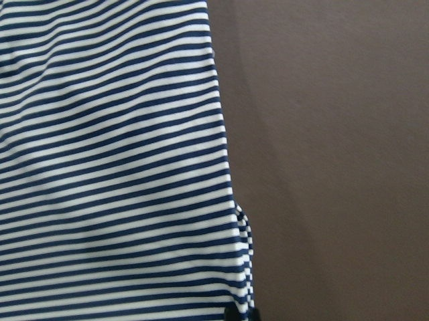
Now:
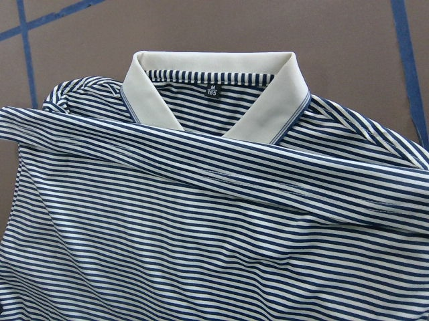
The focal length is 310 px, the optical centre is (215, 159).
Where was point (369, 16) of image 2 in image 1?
out of view
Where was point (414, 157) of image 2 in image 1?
out of view
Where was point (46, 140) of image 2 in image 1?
out of view
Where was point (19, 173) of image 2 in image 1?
out of view
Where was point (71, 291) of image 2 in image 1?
out of view
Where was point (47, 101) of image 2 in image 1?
out of view
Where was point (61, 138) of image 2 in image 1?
out of view
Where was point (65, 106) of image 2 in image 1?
out of view
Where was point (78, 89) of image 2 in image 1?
out of view
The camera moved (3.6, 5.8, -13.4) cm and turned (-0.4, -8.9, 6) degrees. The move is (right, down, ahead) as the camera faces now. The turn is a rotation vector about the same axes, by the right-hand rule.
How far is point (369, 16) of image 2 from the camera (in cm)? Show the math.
Same point in image 1: out of view, so can't triangulate
Depth ≈ 26.4 cm
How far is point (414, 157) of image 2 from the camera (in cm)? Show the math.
Same point in image 1: out of view, so can't triangulate
Depth ≈ 25.2 cm
